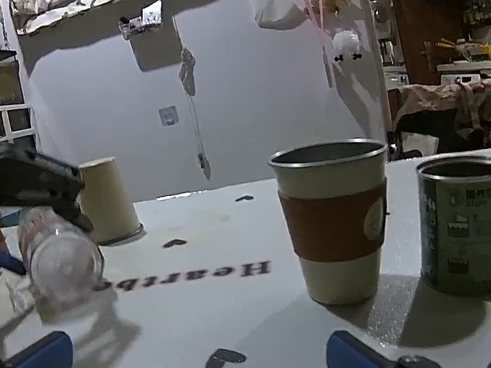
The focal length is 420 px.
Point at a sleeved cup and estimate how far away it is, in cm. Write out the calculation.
Position in the image: (333, 223)
Endpoints: (288, 233), (386, 214)
Size in the image = sqrt((386 - 288)**2 + (233 - 214)**2) = 100 px
Physical size ~ 6.6 cm
Distance from the camera = focal length * physical size / size in the image = 420 * 6.6 / 100 = 27.7 cm
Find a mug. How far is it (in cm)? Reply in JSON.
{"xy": [61, 259], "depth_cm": 31.6}
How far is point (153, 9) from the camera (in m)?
1.132
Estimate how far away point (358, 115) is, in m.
1.172
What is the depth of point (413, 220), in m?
0.388
